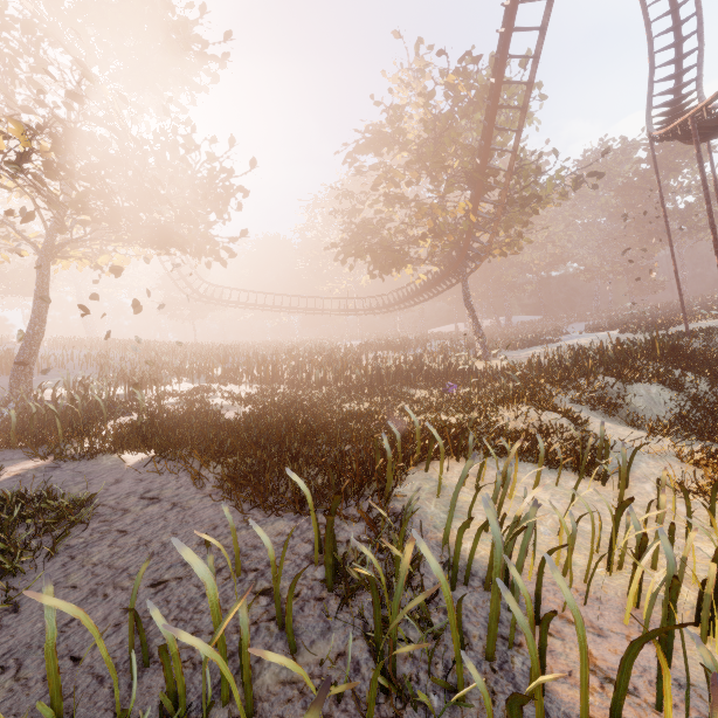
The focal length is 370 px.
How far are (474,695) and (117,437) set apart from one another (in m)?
8.94

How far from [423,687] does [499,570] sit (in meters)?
0.91

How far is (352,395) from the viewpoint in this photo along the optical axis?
14948 millimetres

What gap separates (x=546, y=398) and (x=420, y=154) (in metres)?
17.4

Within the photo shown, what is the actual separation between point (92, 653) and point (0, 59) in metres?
16.9

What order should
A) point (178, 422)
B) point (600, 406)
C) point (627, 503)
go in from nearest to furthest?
point (627, 503)
point (178, 422)
point (600, 406)

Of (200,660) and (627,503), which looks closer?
(200,660)

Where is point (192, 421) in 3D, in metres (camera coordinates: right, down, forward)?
(-4.32, 1.62, 9.73)

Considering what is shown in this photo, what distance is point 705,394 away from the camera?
468 inches

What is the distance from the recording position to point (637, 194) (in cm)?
6067

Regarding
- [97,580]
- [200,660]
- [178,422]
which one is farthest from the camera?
[178,422]

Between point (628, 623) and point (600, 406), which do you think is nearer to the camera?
point (628, 623)

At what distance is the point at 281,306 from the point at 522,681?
1556 inches

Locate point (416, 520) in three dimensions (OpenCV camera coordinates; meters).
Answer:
(0.75, 2.09, 4.84)

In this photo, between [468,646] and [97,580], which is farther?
[97,580]

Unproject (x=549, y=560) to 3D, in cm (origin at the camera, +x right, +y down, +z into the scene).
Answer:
(115, 122, 226)

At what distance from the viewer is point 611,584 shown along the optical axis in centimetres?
427

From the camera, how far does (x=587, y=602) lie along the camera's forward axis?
12.3 feet

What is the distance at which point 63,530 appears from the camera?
4993mm

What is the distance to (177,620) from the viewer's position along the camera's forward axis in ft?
10.6

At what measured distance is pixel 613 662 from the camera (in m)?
2.86

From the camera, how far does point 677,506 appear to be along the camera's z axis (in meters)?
6.48

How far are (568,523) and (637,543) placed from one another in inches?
70.7
